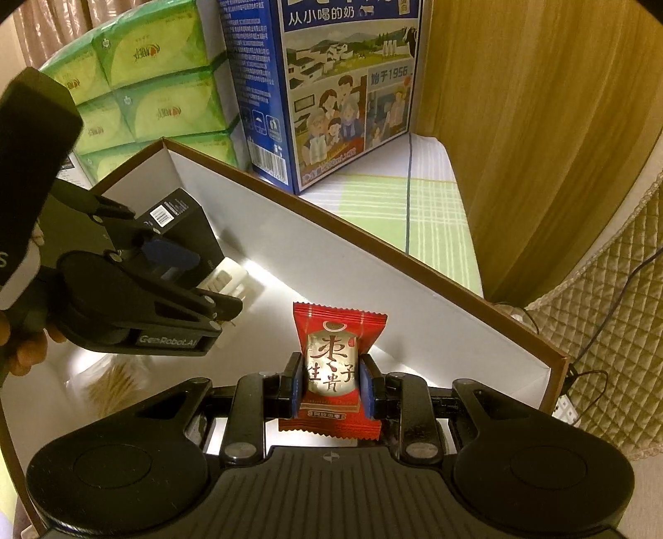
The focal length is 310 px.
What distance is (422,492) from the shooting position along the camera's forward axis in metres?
0.045

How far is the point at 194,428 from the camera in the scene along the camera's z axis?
0.067 meters

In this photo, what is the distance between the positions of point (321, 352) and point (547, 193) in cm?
56.6

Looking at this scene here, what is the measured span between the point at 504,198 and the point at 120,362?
612 millimetres

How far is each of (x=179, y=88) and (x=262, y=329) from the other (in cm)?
25.4

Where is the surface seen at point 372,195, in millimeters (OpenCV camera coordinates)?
(47, -104, 340)

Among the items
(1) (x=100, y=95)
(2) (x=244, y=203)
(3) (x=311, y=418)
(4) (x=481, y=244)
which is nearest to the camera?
(3) (x=311, y=418)

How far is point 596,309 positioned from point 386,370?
0.538 meters

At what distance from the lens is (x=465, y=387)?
0.271 ft

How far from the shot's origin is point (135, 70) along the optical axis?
21.2 cm

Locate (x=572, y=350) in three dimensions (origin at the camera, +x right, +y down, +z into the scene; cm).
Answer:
(52.4, 14.0, 51.3)

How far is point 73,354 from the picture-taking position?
0.769 ft

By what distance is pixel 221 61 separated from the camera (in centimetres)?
23.5

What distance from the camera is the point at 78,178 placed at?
34.1 cm

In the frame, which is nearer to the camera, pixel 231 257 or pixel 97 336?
pixel 97 336

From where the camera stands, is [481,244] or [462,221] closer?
[462,221]

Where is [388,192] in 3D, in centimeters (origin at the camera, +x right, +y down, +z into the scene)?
(6.5, -10.9, 34.2)

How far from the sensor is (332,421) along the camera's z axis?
12.4 cm

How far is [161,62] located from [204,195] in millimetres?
154

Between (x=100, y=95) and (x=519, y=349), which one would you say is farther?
(x=100, y=95)

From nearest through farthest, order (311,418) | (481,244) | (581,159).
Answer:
(311,418), (581,159), (481,244)

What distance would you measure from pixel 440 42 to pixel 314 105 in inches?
8.06

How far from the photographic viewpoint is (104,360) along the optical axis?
0.213 metres
